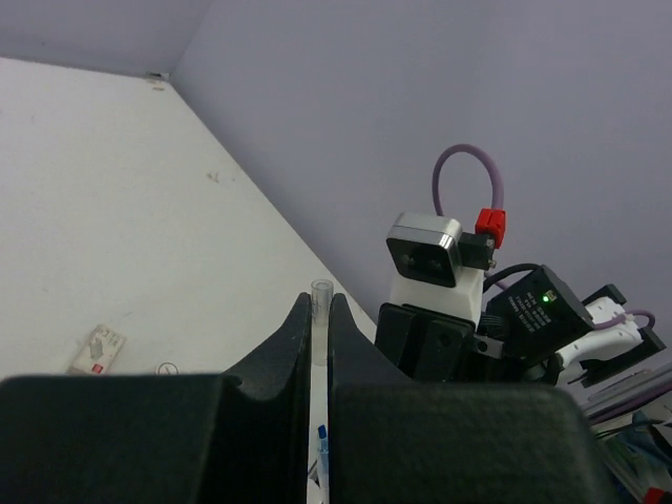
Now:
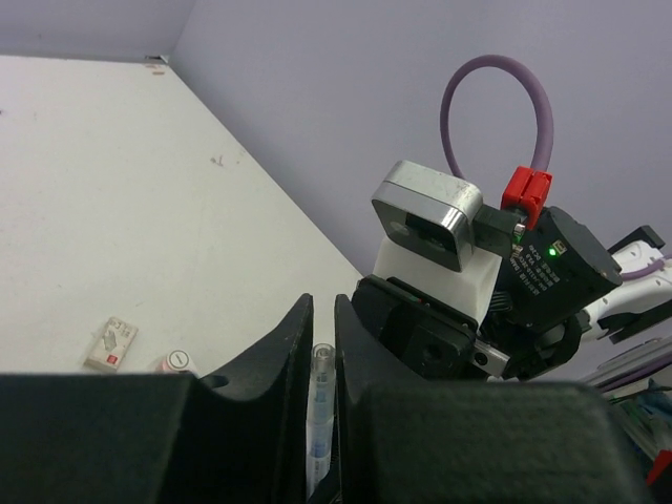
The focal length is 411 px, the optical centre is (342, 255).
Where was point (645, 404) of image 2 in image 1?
[627, 443]
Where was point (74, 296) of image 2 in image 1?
[60, 301]
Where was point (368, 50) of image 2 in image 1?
[368, 78]
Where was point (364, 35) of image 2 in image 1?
[365, 63]
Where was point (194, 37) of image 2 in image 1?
[197, 57]
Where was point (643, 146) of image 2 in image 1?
[630, 180]
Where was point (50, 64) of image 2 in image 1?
[52, 71]
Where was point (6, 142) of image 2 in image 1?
[1, 141]
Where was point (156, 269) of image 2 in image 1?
[148, 279]
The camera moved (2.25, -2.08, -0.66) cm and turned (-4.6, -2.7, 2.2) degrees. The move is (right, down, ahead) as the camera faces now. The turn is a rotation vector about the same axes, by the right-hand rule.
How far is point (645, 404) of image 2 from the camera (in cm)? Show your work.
Same point in image 1: (627, 443)
Lens distortion: small
Without the rotation = (627, 443) rotated by (4.6, 2.7, -2.2) degrees = (653, 399)
Parallax in x = 653 - 645 = 8 px, too small to triangulate
Depth by eye ≈ 122.1 cm
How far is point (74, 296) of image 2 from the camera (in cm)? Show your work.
Same point in image 1: (60, 301)
Lens distortion: small
Without the rotation = (60, 301) rotated by (4.6, 2.7, -2.2) degrees = (91, 277)
Parallax in y = 277 - 296 = -19 px
Pixels from centre = 277 - 255 = 22 px
Depth = (focal length · move down - pixels from centre · move ahead) / parallax = (411 · (-2.08) - 22 · (-0.66)) / (-19) = (-854.88 - (-14.52)) / (-19) = -840.36 / (-19) = 44.2 cm
